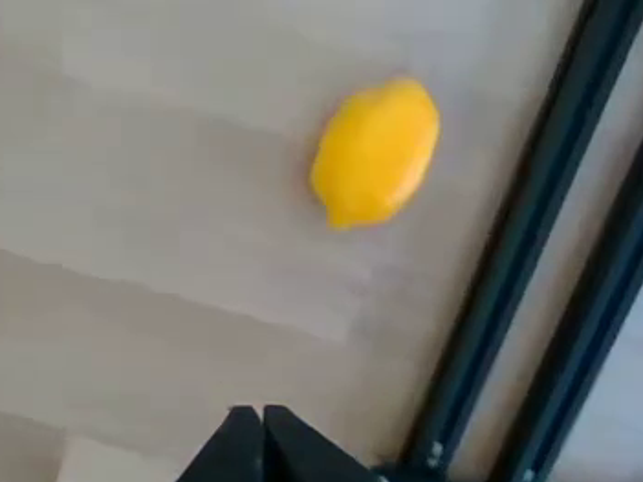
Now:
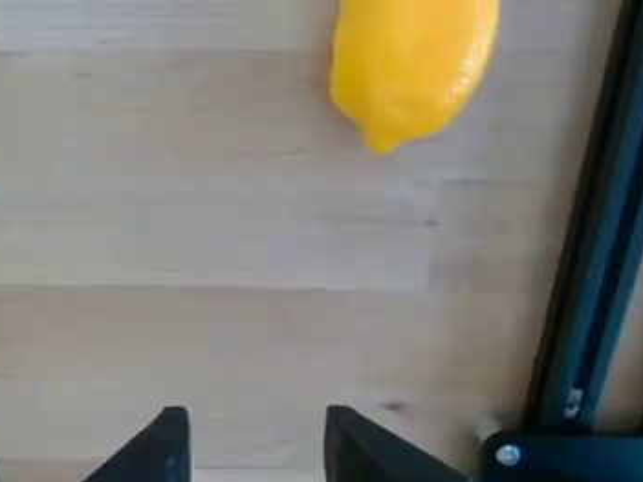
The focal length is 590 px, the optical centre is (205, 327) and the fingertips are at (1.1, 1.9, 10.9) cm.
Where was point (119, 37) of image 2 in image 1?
[168, 93]
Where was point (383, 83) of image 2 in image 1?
[347, 179]
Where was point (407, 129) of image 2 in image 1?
[358, 215]
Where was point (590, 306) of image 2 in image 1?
[458, 382]
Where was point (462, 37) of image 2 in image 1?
[404, 163]
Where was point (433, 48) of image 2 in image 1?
[383, 164]
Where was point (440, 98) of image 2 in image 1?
[384, 199]
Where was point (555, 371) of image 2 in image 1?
[426, 427]
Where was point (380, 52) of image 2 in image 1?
[349, 157]
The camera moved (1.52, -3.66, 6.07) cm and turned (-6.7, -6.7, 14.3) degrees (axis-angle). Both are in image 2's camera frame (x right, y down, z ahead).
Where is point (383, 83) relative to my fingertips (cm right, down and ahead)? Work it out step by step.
In image 1: (347, 179)
Lens distortion: small
Without the rotation = (347, 179) rotated by (6.7, 6.7, -14.3) degrees = (376, 55)
Parallax in y = 55 − 83 = -28 px
Pixels from centre = 55 − 327 = -272 px
Depth = (focal length × move down − pixels from centre × move ahead) / parallax = (590 × (-3.66) − (-272) × 6.07) / (-28) = (-2159.4 − (-1651.04)) / (-28) = -508.36 / (-28) = 18.2 cm
Right of the camera = (x − centre x) × depth / focal length = (383 − 205) × 18.2 / 590 = 5.5 cm
Down from the camera = (y − centre y) × depth / focal length = (83 − 327) × 18.2 / 590 = -7.5 cm
From the fingertips = (right, down, depth) − fingertips = (5.5, -7.5, 18.2) − (1.1, 1.9, 10.9) = (4.4, -9.4, 7.3) cm
Would the fingertips close on that exact spot? no
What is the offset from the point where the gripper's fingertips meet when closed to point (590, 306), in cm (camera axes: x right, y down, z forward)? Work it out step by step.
In image 1: (458, 382)
Lens distortion: small
Without the rotation = (458, 382) rotated by (6.7, 6.7, -14.3) degrees = (542, 238)
Parallax in y = 238 − 306 = -68 px
Pixels from centre = 238 − 327 = -89 px
Depth = (focal length × move down − pixels from centre × move ahead) / parallax = (590 × (-3.66) − (-89) × 6.07) / (-68) = (-2159.4 − (-540.23)) / (-68) = -1619.17 / (-68) = 23.8 cm
Right of the camera ≈ 15.8 cm
Down from the camera ≈ -0.9 cm
From the fingertips = (right, down, depth) − fingertips = (15.8, -0.9, 23.8) − (1.1, 1.9, 10.9) = (14.7, -2.8, 12.9) cm
Would the fingertips close on that exact spot? no
